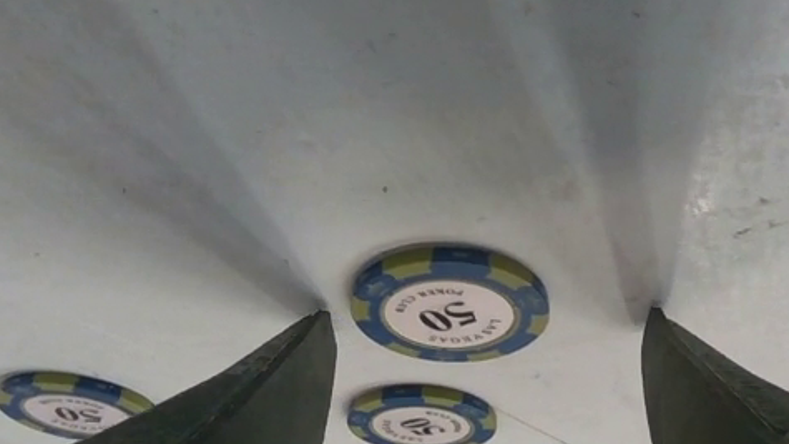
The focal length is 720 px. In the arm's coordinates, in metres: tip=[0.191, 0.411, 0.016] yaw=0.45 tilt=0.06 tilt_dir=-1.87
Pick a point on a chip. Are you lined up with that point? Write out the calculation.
Chip: pixel (445, 298)
Going straight down, the gripper lands at: (486, 329)
Error right in the image ≈ -0.008 m
Error up in the image ≈ 0.012 m
Image right, in the arm's axes = (cos(yaw), sin(yaw)) = (cos(0.45), sin(0.45)) = (0.900, 0.435)
Image up, in the arm's axes = (-sin(yaw), cos(yaw)) = (-0.435, 0.900)
Move = error right × image right + error up × image up = -0.008 × (0.900, 0.435) + 0.012 × (-0.435, 0.900) = (-0.012, 0.007) m
Target = tip + move = (0.191, 0.411) + (-0.012, 0.007) = (0.179, 0.418) m
Length of the move = √((-0.012)² + 0.007²) = 0.014 m
Lined up (within 0.02 m)? 0.014 < 0.02, so yes
